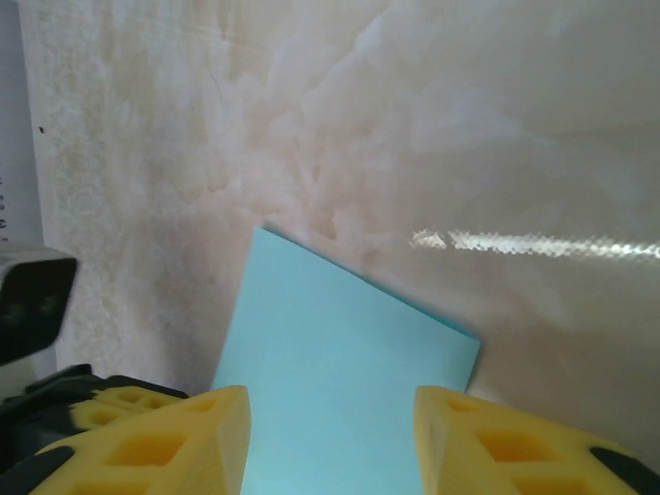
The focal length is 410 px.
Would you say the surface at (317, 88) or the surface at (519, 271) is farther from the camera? The surface at (317, 88), by depth.
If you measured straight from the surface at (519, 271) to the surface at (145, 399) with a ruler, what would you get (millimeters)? I get 155 millimetres.
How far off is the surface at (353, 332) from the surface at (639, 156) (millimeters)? About 86 millimetres.
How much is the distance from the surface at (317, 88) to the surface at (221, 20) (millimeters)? They're about 71 millimetres apart.
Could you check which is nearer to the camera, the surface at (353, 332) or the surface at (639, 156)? The surface at (639, 156) is closer to the camera.
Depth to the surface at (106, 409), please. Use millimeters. Estimated at 155 millimetres.
